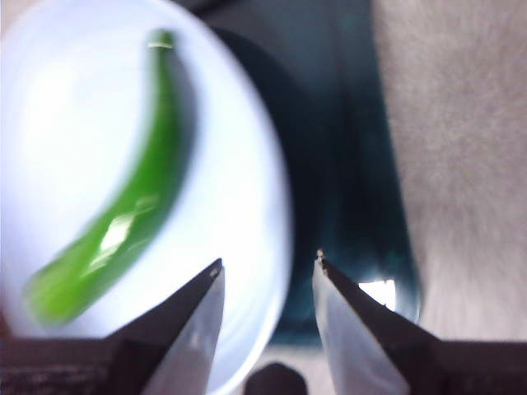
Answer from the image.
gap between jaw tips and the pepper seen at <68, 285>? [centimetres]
Approximately 11.5 centimetres.
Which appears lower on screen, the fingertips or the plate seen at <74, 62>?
The fingertips.
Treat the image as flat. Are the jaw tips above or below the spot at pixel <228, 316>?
Above.
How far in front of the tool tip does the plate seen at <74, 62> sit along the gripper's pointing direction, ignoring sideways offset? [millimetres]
Approximately 99 millimetres.
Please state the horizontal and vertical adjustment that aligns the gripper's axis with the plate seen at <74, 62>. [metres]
Left: 0.105 metres, then up: 0.067 metres.
